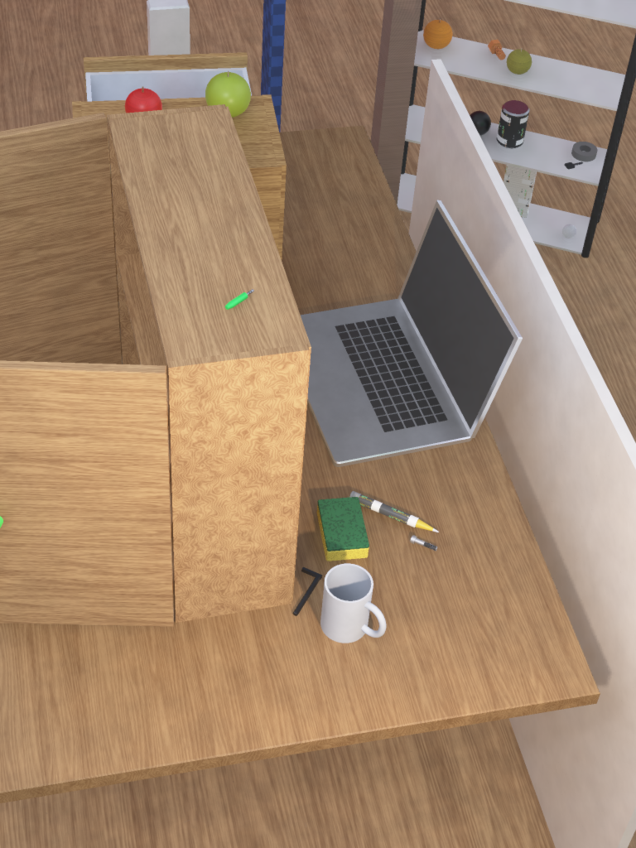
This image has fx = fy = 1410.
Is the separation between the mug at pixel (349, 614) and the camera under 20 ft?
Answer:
Yep.
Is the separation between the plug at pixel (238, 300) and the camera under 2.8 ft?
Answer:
Nope.
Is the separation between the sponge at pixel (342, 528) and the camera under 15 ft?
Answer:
Yep.
